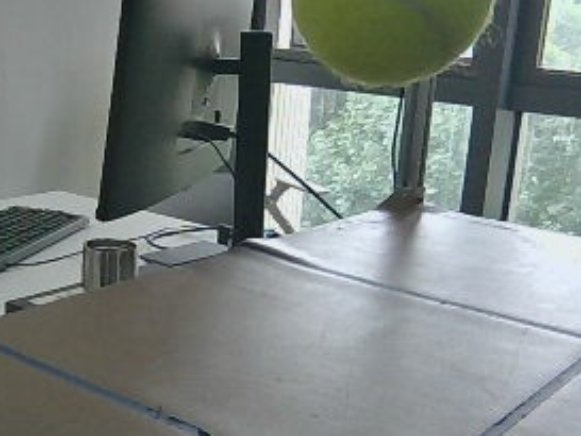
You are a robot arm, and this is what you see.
[request] Please report the distance between the lens and pixel (313, 364). [cm]
[reply] 78.9
[request] closer to camera: pixel (173, 375) or pixel (309, 296)?
[reply] pixel (173, 375)
[request] what's the real distance pixel (507, 337) to pixel (62, 373)
[cm]
[reply] 39.9
[request] Please estimate how far pixel (309, 296) lies from pixel (173, 375). [cm]
[reply] 25.6
